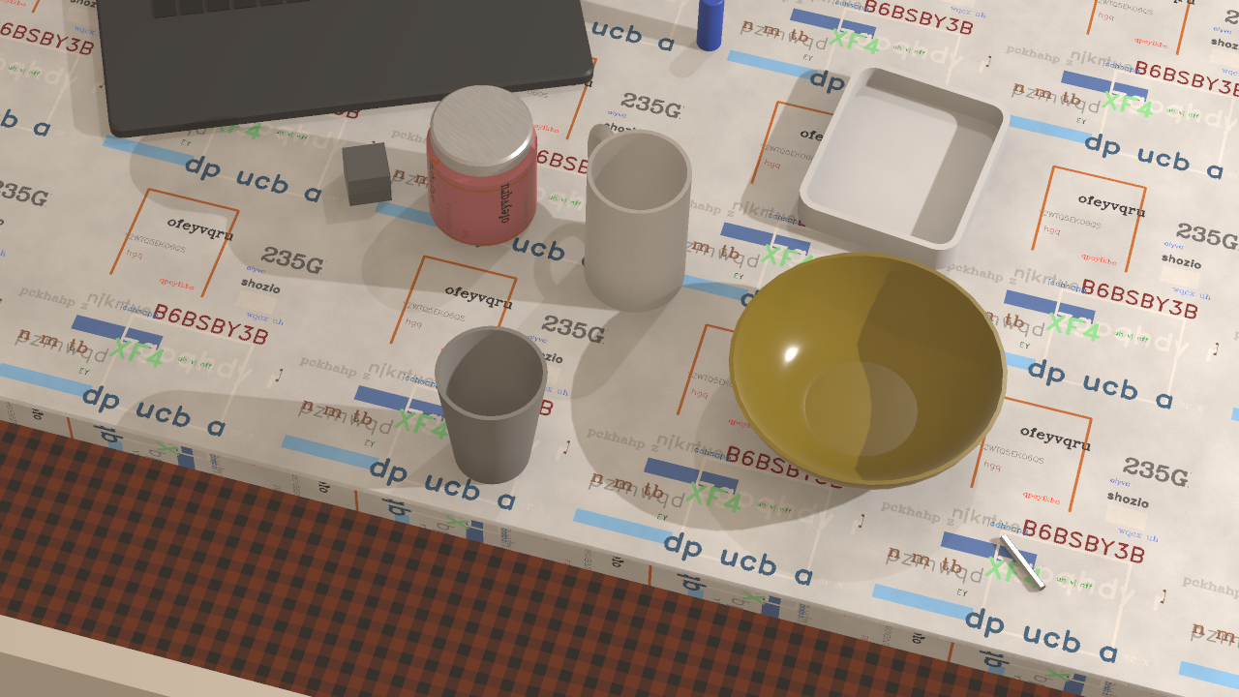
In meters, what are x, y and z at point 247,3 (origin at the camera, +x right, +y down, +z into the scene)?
(-0.266, -0.247, 2.336)

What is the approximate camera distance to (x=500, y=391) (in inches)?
83.95

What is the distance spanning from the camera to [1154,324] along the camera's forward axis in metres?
2.216

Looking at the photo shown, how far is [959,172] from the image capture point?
7.481 ft

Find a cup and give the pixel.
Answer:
(491, 388)

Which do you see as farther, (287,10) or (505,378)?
(287,10)

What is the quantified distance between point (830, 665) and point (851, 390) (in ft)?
2.285

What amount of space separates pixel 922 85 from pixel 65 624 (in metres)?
0.970

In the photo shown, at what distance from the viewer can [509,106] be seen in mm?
2187

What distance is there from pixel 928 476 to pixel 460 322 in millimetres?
342

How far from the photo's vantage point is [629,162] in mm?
2180

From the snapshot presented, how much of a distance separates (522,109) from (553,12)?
175 mm

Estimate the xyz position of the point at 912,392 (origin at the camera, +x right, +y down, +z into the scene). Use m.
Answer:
(0.195, 0.029, 2.176)

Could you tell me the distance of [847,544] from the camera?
211.4 centimetres

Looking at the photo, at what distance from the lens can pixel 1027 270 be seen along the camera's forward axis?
2239 mm

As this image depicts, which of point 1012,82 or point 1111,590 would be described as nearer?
point 1111,590

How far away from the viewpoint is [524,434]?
2.084 meters

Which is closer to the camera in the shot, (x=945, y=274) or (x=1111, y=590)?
(x=1111, y=590)
